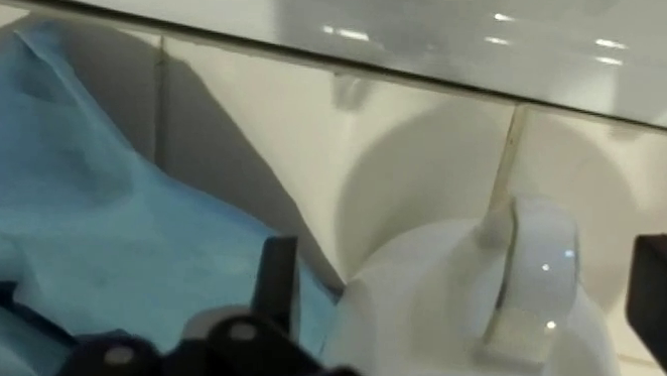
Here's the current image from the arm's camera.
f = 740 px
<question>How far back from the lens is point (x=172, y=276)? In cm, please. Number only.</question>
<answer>23.5</answer>
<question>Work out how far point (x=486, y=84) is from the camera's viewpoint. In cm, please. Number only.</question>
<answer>21.4</answer>
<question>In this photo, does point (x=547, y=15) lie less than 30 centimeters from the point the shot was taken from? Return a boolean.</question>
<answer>true</answer>
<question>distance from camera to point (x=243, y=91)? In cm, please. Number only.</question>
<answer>22.8</answer>
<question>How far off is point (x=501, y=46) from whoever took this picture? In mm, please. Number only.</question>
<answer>209</answer>
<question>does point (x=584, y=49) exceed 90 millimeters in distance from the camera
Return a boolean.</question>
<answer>true</answer>
